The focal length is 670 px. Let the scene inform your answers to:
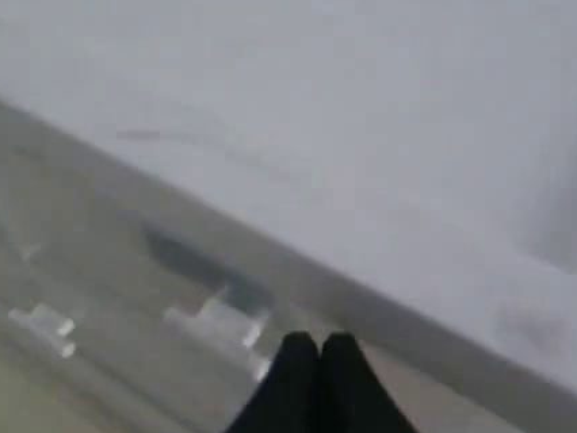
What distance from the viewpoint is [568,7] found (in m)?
0.146

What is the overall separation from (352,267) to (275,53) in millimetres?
63

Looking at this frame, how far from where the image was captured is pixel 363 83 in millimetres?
138

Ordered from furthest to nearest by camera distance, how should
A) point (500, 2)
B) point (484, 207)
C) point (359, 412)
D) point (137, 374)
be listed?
point (137, 374), point (500, 2), point (484, 207), point (359, 412)

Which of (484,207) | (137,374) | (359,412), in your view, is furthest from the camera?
(137,374)

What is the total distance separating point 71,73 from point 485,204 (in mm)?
88

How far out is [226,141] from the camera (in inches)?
4.94

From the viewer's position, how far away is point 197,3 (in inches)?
6.40

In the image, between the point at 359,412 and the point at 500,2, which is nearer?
the point at 359,412

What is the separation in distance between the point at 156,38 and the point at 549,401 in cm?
11.3

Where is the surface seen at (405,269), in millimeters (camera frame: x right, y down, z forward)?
(18, 8, 103)

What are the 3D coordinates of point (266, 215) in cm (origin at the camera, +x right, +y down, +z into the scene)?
(-0.4, 0.0, 11.3)

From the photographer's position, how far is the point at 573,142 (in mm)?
119

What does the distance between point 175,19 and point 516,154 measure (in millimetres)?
86

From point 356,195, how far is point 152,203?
0.039 m

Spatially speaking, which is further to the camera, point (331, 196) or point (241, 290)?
point (241, 290)

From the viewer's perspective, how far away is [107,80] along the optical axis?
139 mm

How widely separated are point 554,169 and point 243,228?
0.056 m

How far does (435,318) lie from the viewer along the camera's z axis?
97 millimetres

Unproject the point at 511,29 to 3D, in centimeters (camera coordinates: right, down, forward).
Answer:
(4.9, -4.1, 14.4)

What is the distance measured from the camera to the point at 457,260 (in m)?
0.104

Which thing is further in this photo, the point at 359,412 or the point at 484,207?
the point at 484,207

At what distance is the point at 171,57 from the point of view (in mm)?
149
